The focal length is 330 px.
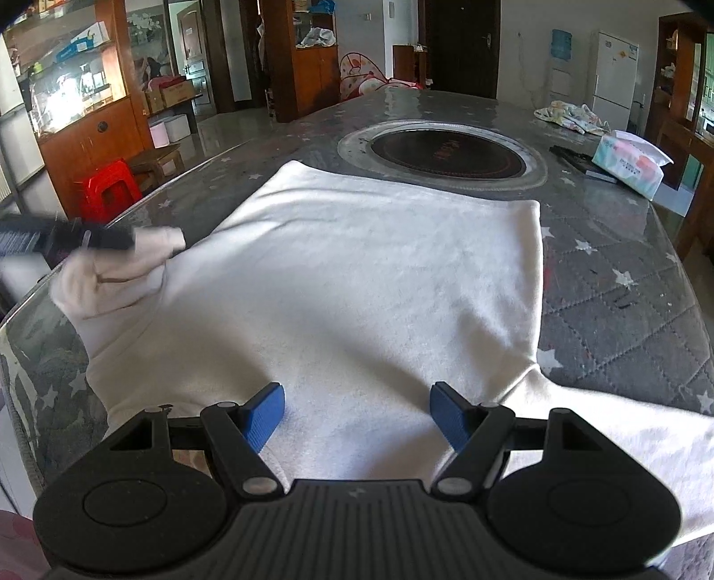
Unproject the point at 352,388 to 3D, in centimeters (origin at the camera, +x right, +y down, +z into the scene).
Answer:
(-0.2, 4.3, 17.3)

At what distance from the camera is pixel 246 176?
1.315 feet

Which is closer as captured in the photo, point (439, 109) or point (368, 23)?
point (439, 109)

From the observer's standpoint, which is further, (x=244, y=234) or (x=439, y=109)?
(x=439, y=109)

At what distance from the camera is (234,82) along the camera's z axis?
3671 millimetres

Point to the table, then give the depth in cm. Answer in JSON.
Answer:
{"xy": [625, 312], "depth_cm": 20.3}

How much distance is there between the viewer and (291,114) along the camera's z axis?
3019 mm

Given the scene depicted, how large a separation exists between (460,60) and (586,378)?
15.272 ft

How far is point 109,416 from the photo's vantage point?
14.1 centimetres

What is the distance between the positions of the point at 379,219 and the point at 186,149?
11.734ft

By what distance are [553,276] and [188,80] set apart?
444.7cm

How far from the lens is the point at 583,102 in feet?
8.71

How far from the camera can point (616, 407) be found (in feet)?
0.48

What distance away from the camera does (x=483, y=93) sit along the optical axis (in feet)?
11.22

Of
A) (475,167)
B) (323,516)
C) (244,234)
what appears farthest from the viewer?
(475,167)

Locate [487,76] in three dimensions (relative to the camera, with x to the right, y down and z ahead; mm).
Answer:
(1677, -2977, 3228)

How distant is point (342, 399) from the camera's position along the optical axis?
0.17m

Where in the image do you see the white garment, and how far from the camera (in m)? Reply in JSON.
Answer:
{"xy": [357, 277], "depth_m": 0.235}

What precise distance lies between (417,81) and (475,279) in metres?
4.14
